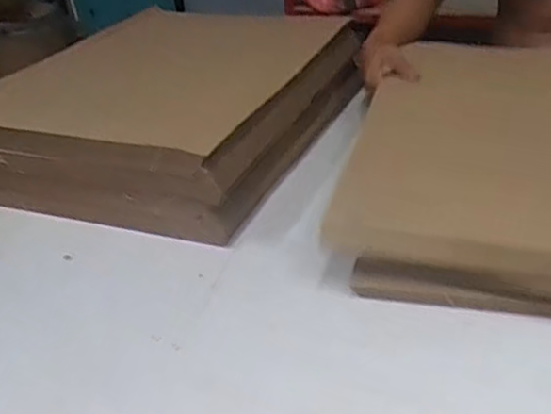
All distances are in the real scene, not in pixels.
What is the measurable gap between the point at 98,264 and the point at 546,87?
62.3 cm

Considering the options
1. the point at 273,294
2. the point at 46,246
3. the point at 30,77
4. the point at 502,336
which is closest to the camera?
the point at 502,336

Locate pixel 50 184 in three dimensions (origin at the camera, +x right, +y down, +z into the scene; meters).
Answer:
(-0.285, -0.029, 0.797)

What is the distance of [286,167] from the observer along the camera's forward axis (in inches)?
34.03

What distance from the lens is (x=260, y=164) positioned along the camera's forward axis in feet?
2.616

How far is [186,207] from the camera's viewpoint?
0.734 m

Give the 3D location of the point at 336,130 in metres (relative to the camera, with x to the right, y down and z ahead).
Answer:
(0.097, -0.121, 0.977)

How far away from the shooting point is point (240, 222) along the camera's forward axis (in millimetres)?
757

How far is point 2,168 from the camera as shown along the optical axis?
835 mm

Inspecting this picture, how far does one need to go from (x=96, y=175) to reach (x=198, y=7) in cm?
144.7

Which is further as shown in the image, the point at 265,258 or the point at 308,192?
the point at 308,192

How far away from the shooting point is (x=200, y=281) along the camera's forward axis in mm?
688

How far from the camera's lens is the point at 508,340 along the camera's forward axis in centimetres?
56.9

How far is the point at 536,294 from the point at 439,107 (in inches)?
12.25

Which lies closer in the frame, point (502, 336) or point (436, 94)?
point (502, 336)

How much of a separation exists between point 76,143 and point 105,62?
28.1 cm

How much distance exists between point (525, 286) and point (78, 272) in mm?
484

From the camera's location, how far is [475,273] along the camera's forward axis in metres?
0.604

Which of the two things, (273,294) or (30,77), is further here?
(30,77)

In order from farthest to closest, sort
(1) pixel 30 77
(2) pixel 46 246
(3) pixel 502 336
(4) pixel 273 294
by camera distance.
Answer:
(1) pixel 30 77 → (2) pixel 46 246 → (4) pixel 273 294 → (3) pixel 502 336

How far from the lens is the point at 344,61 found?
99.8cm

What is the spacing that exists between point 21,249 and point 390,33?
644 mm

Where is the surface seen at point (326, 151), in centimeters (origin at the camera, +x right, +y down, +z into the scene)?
(7.6, -8.3, 92.6)
